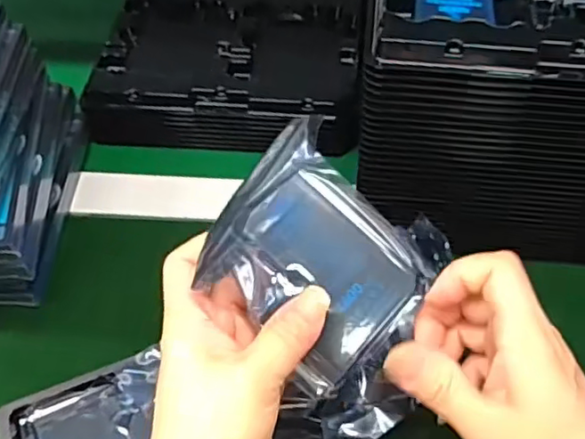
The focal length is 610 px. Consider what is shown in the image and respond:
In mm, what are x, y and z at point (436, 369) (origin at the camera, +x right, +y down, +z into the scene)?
(62, 63, 251)

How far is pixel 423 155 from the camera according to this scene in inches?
14.51

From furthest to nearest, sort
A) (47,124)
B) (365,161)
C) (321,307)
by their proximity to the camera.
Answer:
1. (47,124)
2. (365,161)
3. (321,307)

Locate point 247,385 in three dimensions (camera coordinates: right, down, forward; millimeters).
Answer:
(-17, 70, 259)

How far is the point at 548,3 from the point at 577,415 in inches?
9.24

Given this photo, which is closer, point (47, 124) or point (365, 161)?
point (365, 161)

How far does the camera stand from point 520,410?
0.24 meters

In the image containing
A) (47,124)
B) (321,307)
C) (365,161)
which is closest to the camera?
(321,307)

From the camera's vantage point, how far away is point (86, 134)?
1.686 feet

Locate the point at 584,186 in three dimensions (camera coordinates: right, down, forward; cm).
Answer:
(18.8, -2.1, 37.2)

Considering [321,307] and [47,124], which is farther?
[47,124]

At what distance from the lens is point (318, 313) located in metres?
0.28

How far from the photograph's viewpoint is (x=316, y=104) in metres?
0.47

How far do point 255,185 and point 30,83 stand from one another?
21.4 centimetres

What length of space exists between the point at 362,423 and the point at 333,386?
0.184 ft

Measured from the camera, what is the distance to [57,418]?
372 mm

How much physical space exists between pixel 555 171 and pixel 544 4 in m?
0.10

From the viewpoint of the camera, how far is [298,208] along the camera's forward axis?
0.985ft

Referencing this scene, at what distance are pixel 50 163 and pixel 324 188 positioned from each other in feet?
0.79

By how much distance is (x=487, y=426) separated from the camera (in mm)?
244

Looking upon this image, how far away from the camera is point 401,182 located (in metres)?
0.38

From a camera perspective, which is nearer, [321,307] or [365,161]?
[321,307]
